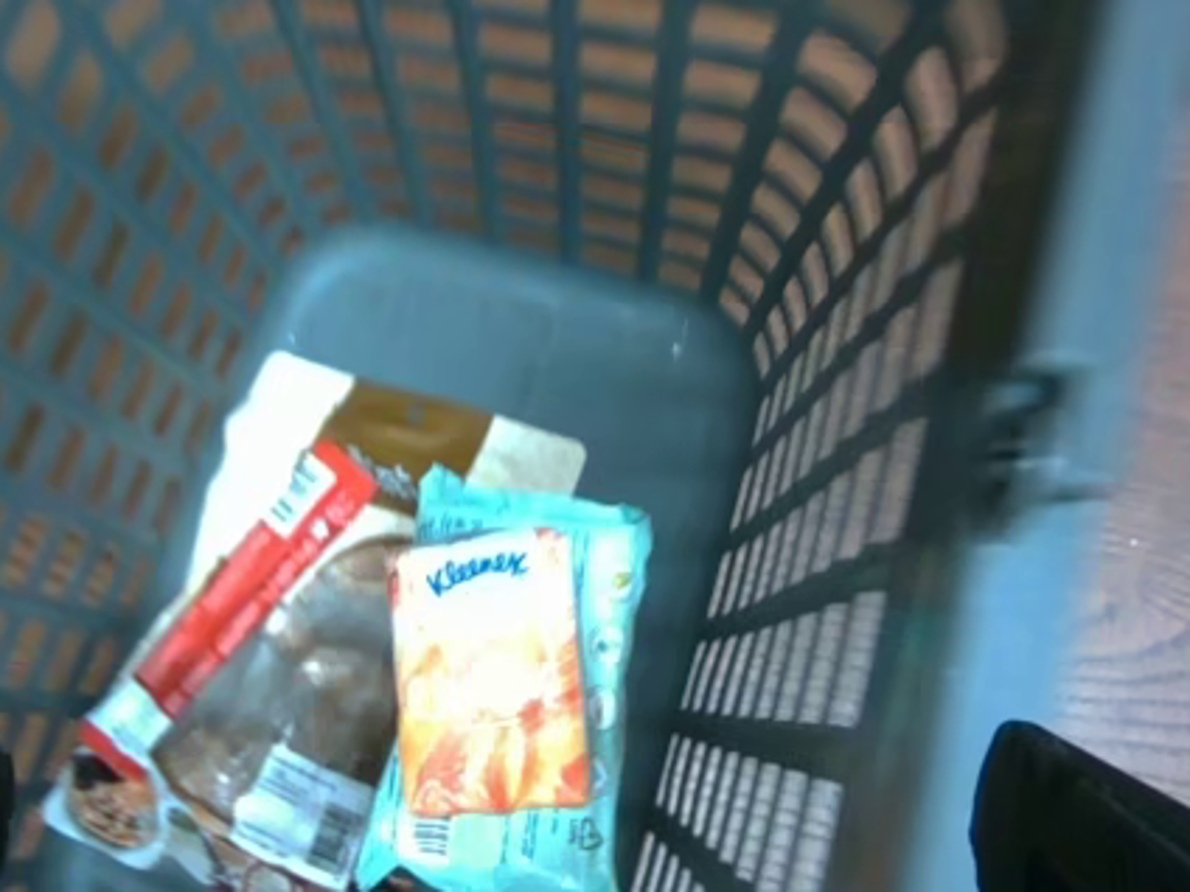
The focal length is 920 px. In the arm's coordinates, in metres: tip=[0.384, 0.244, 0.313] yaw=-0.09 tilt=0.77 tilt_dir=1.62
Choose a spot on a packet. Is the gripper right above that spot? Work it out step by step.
Packet: pixel (531, 856)
Where the gripper would land: (544, 756)
Offset right in the picture ~ -0.006 m
Offset up in the picture ~ -0.028 m
Picture right, in the arm's axes = (cos(yaw), sin(yaw)) = (cos(-0.09), sin(-0.09)) = (0.996, -0.090)
Picture up, in the arm's axes = (-sin(yaw), cos(yaw)) = (0.090, 0.996)
Move = offset right * picture right + offset up * picture up = -0.006 * (0.996, -0.090) + (-0.028) * (0.090, 0.996) = (-0.008, -0.027) m
Target = tip + move = (0.384, 0.244) + (-0.008, -0.027) = (0.376, 0.217) m
Length of the move = sqrt((-0.008)**2 + (-0.027)**2) = 0.028 m
Lined up (within 0.02 m)? 0.028 >= 0.02, so no
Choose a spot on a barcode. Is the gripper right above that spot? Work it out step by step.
Barcode: pixel (312, 478)
Where the gripper would land: (544, 756)
Offset right in the picture ~ -0.103 m
Offset up in the picture ~ 0.111 m
Picture right, in the arm's axes = (cos(yaw), sin(yaw)) = (cos(-0.09), sin(-0.09)) = (0.996, -0.090)
Picture up, in the arm's axes = (-sin(yaw), cos(yaw)) = (0.090, 0.996)
Move = offset right * picture right + offset up * picture up = -0.103 * (0.996, -0.090) + 0.111 * (0.090, 0.996) = (-0.093, 0.120) m
Target = tip + move = (0.384, 0.244) + (-0.093, 0.120) = (0.291, 0.364) m
Length of the move = sqrt((-0.093)**2 + 0.120**2) = 0.152 m
Lined up (within 0.02 m)? 0.152 >= 0.02, so no
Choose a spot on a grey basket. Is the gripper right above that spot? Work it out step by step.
Grey basket: pixel (32, 178)
Where the gripper would land: (544, 756)
Offset right in the picture ~ -0.159 m
Offset up in the picture ~ 0.172 m
Picture right, in the arm's axes = (cos(yaw), sin(yaw)) = (cos(-0.09), sin(-0.09)) = (0.996, -0.090)
Picture up, in the arm's axes = (-sin(yaw), cos(yaw)) = (0.090, 0.996)
Move = offset right * picture right + offset up * picture up = -0.159 * (0.996, -0.090) + 0.172 * (0.090, 0.996) = (-0.143, 0.186) m
Target = tip + move = (0.384, 0.244) + (-0.143, 0.186) = (0.241, 0.430) m
Length of the move = sqrt((-0.143)**2 + 0.186**2) = 0.235 m
Lined up (within 0.02 m)? 0.235 >= 0.02, so no
